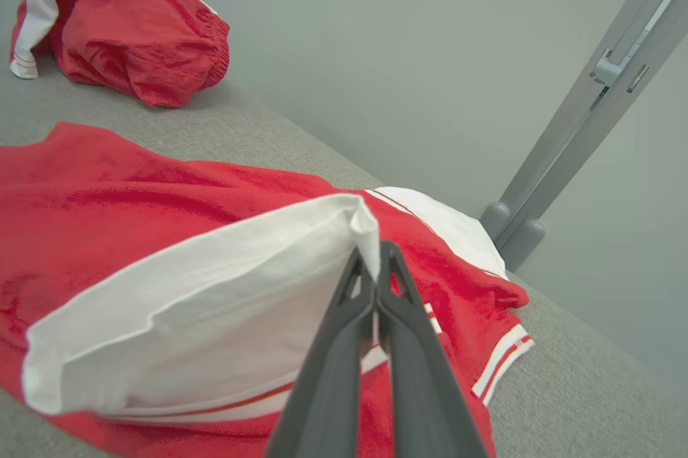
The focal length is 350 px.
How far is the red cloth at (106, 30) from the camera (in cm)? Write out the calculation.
Actual size ≈ 19.3 cm
Edges: (17, 11), (228, 57)
Apparent size = √((228 − 17)² + (57 − 11)²) = 216 px
Depth = focal length × actual size ÷ apparent size = 350 × 19.3 ÷ 216 = 31.3 cm
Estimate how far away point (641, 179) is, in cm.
45.4
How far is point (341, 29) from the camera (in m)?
0.593
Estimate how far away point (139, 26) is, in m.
0.300
